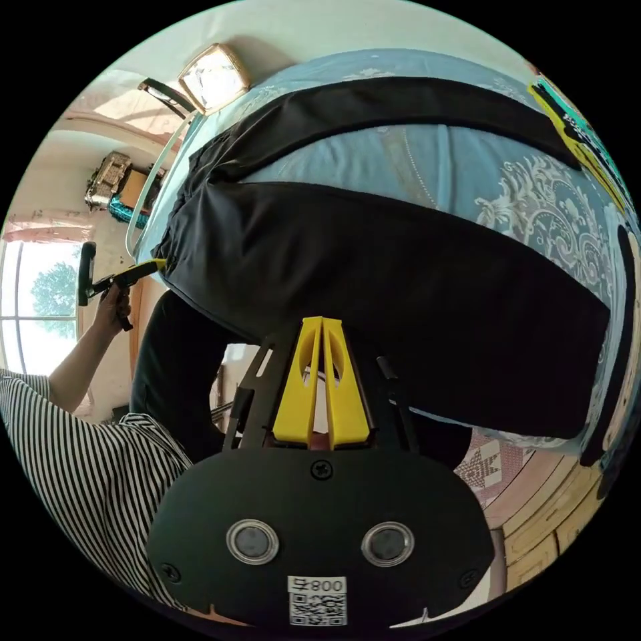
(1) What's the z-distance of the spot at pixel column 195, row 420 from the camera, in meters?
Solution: 0.320
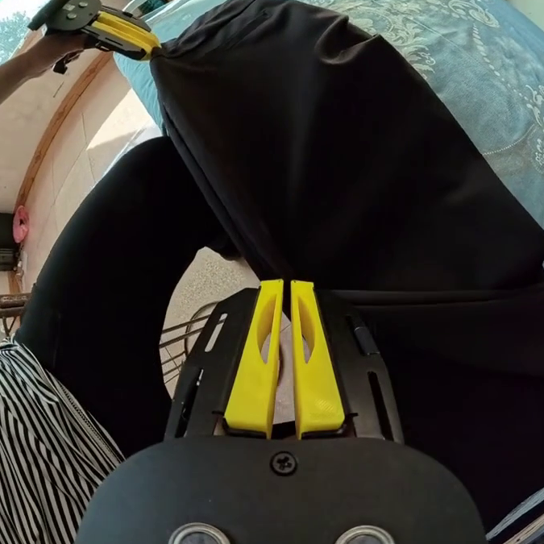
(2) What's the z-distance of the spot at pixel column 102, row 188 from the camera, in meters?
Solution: 0.240
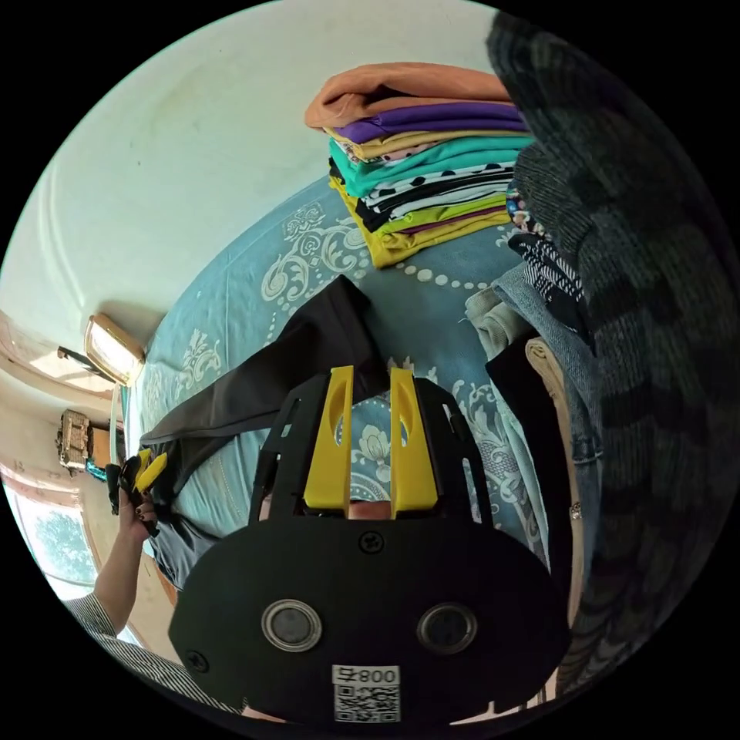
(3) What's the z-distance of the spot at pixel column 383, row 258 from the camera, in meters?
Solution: 0.258
